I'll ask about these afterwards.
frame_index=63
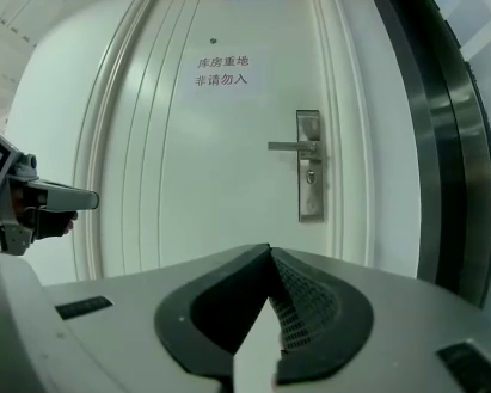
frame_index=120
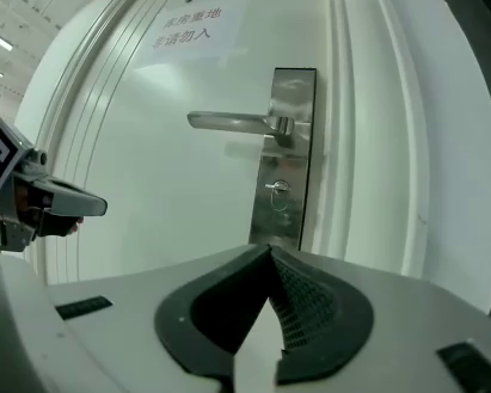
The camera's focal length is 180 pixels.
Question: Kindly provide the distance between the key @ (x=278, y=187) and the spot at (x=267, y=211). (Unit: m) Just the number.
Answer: 0.035

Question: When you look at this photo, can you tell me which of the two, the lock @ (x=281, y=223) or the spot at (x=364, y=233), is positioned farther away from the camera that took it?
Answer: lock @ (x=281, y=223)

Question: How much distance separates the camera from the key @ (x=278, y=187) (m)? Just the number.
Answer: 0.239

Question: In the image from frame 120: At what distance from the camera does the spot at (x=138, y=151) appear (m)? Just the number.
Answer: 0.333

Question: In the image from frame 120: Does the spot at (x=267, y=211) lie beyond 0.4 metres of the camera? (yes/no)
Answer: no

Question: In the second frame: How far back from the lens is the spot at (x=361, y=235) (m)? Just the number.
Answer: 0.174

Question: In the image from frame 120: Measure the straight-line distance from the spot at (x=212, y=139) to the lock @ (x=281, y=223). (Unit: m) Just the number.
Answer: 0.167

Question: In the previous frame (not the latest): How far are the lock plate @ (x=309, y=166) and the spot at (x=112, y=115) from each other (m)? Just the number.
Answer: 0.766

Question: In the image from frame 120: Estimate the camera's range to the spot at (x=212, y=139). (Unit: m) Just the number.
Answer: 0.283

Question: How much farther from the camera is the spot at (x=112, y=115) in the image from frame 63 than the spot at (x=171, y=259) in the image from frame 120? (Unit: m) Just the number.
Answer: 0.311

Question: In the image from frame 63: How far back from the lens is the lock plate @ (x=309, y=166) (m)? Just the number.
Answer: 0.491

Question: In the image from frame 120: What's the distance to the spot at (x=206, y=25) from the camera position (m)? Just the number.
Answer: 0.309

